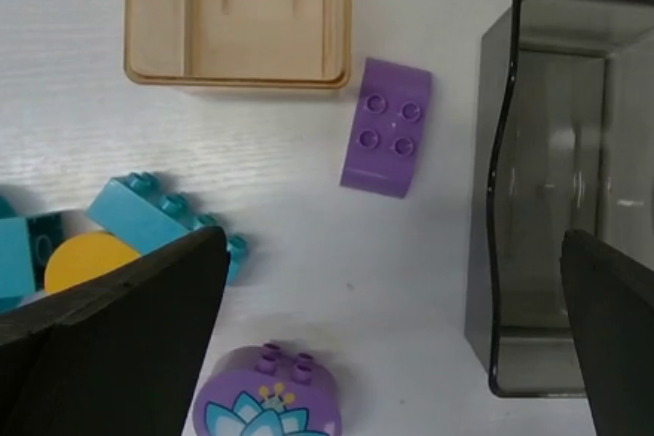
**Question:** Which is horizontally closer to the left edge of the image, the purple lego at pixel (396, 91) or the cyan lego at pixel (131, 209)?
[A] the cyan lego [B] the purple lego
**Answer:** A

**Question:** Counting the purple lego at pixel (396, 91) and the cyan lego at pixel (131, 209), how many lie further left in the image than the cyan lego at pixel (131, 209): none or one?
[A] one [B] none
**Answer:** B

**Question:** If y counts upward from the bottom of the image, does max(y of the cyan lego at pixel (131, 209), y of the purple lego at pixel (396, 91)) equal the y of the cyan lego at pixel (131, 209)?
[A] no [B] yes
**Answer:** A

